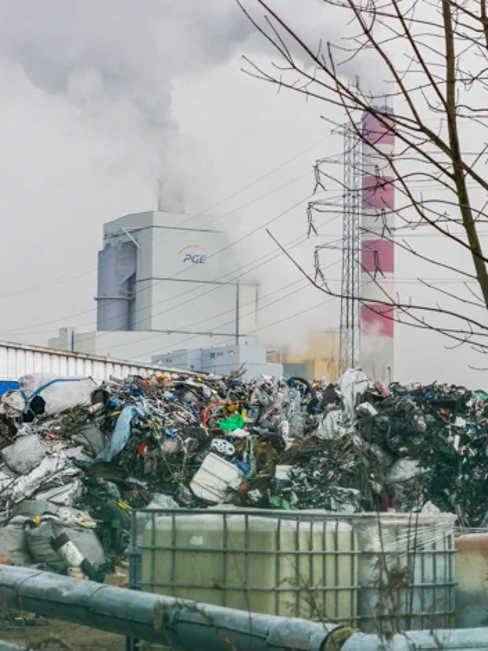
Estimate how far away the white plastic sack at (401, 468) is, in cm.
1235.9
